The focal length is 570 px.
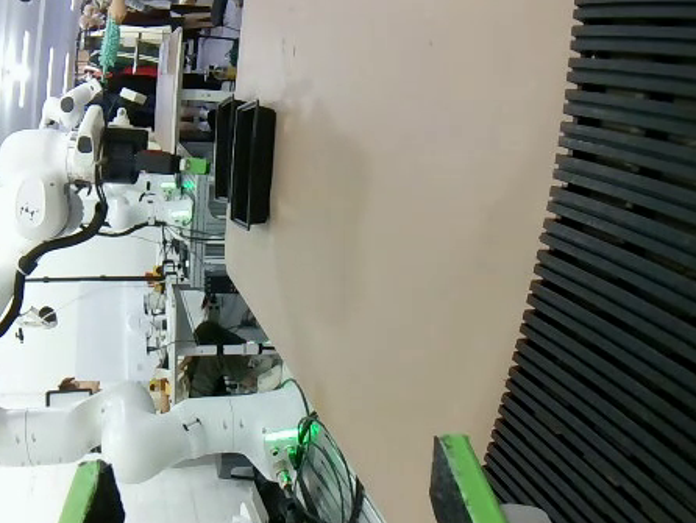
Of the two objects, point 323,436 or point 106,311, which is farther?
point 106,311

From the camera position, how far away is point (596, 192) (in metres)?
0.245

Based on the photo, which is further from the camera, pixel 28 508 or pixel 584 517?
pixel 28 508

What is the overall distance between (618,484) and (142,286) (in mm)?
2810

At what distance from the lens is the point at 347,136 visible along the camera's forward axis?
1.817ft

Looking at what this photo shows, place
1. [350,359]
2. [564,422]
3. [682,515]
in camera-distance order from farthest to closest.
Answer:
[350,359]
[564,422]
[682,515]

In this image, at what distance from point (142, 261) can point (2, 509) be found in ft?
5.981

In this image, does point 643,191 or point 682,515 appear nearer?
point 682,515

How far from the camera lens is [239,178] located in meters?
0.832

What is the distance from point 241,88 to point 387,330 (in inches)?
27.18

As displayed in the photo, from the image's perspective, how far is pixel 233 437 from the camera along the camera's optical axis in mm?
1003

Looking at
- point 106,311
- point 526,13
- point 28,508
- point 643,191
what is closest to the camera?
point 643,191

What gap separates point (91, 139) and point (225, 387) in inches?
99.09

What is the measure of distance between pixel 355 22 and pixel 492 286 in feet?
1.076

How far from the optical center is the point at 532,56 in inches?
11.89

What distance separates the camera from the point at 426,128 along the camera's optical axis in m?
0.412

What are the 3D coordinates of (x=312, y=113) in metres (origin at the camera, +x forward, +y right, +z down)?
(0.642, -0.039, -0.173)

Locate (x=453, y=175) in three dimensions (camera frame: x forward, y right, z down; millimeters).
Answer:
(381, 72, -59)

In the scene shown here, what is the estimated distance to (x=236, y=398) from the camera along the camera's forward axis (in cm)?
104.7

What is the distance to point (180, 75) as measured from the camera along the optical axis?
227.9cm

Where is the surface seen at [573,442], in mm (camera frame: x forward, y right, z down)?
(242, 107, 82)

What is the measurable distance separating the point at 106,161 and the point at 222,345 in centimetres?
204.2

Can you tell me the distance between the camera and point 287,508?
102.3cm
